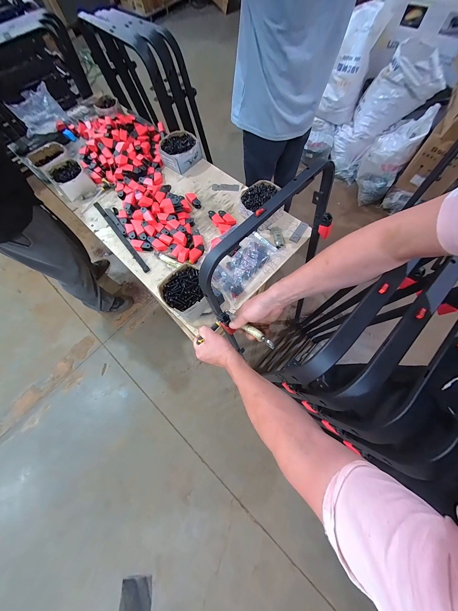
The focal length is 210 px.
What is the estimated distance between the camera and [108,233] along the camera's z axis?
84.3cm

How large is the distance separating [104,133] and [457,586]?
4.818ft

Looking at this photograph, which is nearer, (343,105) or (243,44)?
(243,44)

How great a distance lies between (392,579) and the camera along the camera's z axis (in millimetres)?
168

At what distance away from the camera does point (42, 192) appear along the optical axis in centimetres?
146.9

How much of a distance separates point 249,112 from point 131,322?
4.489 ft

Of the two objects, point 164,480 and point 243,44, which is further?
point 164,480

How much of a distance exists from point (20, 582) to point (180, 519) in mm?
771

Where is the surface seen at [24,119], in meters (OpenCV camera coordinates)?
(-1.054, -0.958, 1.064)

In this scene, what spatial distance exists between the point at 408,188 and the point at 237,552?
2.521 m

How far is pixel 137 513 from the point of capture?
3.573 ft

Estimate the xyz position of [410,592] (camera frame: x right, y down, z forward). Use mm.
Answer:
(137, 217, 156)

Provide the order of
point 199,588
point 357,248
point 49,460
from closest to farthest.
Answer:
1. point 357,248
2. point 199,588
3. point 49,460

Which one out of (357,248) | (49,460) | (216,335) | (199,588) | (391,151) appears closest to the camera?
(357,248)

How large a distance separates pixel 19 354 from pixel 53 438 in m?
0.670

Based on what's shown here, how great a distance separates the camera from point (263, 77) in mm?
790

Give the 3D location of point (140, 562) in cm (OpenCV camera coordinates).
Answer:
(-43.4, 126.0, 101.5)

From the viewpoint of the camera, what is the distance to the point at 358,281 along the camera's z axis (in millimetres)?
395

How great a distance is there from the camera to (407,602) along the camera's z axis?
0.510 ft

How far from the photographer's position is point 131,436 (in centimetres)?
121.5

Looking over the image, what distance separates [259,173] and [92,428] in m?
1.808

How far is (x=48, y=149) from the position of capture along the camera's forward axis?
0.967 meters

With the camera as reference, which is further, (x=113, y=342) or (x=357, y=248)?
(x=113, y=342)
